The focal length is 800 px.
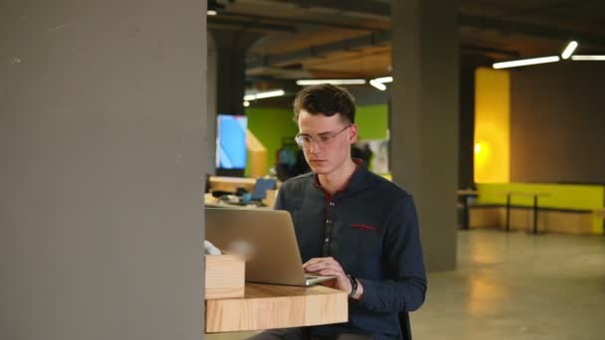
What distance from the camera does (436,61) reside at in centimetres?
1010

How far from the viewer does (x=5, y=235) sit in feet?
5.15

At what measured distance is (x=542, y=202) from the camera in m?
17.5

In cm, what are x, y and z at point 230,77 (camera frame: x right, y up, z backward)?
(-142, 184, -1577)

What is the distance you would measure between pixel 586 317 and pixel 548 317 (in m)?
0.35

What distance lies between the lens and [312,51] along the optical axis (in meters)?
18.9

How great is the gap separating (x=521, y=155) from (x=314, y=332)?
724 inches

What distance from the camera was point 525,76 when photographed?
20062mm

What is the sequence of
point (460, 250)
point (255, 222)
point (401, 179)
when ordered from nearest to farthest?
point (255, 222) → point (401, 179) → point (460, 250)

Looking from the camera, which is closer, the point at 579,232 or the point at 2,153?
the point at 2,153

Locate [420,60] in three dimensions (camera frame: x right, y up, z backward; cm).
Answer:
(146, 137, -992)

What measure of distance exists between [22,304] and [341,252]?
1340 mm

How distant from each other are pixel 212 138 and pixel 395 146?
5.42 meters

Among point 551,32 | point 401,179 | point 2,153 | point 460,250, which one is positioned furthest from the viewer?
point 551,32

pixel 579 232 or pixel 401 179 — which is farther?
pixel 579 232

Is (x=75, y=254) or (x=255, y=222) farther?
(x=255, y=222)

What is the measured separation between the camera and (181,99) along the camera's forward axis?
1743 mm

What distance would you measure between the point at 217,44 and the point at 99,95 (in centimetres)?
1457

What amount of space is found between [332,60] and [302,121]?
61.3 feet

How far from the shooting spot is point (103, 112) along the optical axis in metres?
1.66

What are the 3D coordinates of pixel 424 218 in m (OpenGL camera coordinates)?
(1.55, -0.61, -10.15)

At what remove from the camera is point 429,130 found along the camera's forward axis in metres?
10.1

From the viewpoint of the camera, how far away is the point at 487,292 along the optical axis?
8555mm
